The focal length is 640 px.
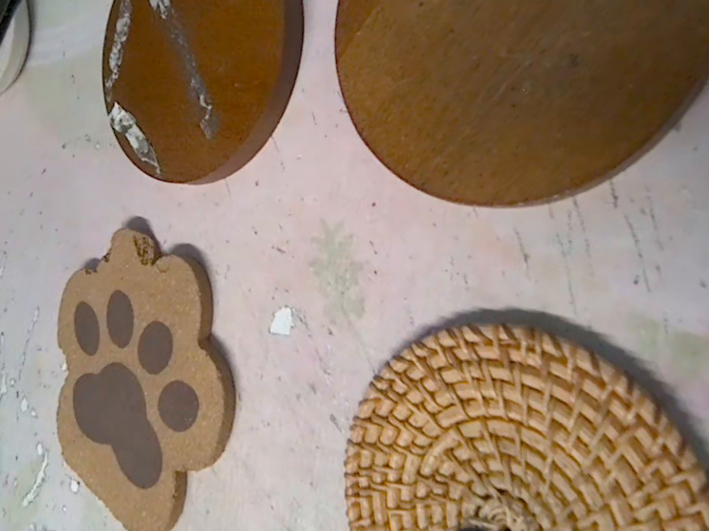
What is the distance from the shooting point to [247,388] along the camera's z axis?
0.257 metres

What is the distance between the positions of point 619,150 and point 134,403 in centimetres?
21.5

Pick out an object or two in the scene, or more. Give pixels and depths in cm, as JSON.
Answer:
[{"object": "rattan round", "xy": [605, 440], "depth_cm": 18.5}]

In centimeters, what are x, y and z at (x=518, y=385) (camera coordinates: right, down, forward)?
(4.4, 3.1, 19.6)

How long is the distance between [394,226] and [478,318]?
0.126 feet

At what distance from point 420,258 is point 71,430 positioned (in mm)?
201

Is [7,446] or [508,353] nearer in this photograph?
[508,353]

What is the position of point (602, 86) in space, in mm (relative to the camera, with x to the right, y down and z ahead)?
(63, -45, 178)

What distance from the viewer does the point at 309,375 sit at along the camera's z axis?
241 mm

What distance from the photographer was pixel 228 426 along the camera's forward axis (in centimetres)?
25.9

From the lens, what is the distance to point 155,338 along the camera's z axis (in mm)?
275

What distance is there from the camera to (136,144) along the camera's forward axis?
27.0 centimetres

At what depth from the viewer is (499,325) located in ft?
0.651

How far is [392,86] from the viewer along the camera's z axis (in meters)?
0.207

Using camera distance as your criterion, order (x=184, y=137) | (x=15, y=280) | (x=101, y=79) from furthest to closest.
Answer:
(x=15, y=280), (x=101, y=79), (x=184, y=137)

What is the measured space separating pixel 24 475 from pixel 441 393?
0.260m

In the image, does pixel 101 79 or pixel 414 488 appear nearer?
pixel 414 488

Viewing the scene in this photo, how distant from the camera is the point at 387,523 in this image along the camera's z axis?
22.1cm
